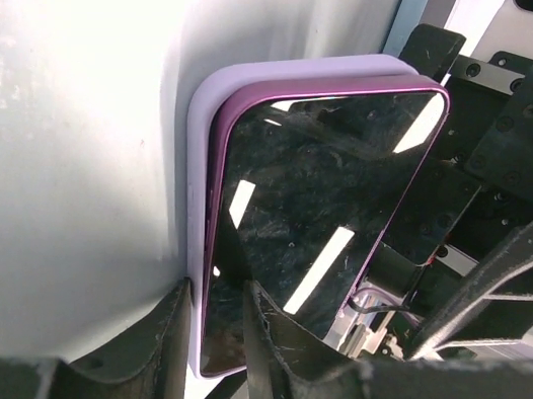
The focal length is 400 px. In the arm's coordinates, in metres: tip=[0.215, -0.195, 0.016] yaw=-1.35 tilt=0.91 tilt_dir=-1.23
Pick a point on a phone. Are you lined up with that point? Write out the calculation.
Phone: pixel (318, 187)
Spot straight below the gripper: (215, 289)
Gap right in the picture ≈ 0.034 m
Gap up in the picture ≈ 0.036 m
Picture right, in the arm's axes = (cos(yaw), sin(yaw)) = (cos(-1.35), sin(-1.35)) = (0.219, -0.976)
Picture up, in the arm's axes = (-sin(yaw), cos(yaw)) = (0.976, 0.219)
Move = gap right · picture right + gap up · picture up = 0.034 · (0.219, -0.976) + 0.036 · (0.976, 0.219) = (0.043, -0.025) m
New position = tip + move = (0.215, -0.195) + (0.043, -0.025) = (0.258, -0.220) m
Length of the move = √(0.043² + (-0.025)²) = 0.050 m
Lined up (within 0.02 m)? 0.050 ≥ 0.02, so no
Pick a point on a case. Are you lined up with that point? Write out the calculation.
Case: pixel (197, 178)
Spot straight below the gripper: (215, 289)
Gap right in the picture ≈ 0.001 m
Gap up in the picture ≈ 0.049 m
Picture right, in the arm's axes = (cos(yaw), sin(yaw)) = (cos(-1.35), sin(-1.35)) = (0.219, -0.976)
Picture up, in the arm's axes = (-sin(yaw), cos(yaw)) = (0.976, 0.219)
Move = gap right · picture right + gap up · picture up = 0.001 · (0.219, -0.976) + 0.049 · (0.976, 0.219) = (0.048, 0.010) m
New position = tip + move = (0.215, -0.195) + (0.048, 0.010) = (0.263, -0.185) m
Length of the move = √(0.048² + 0.010²) = 0.049 m
Lined up (within 0.02 m)? 0.049 ≥ 0.02, so no
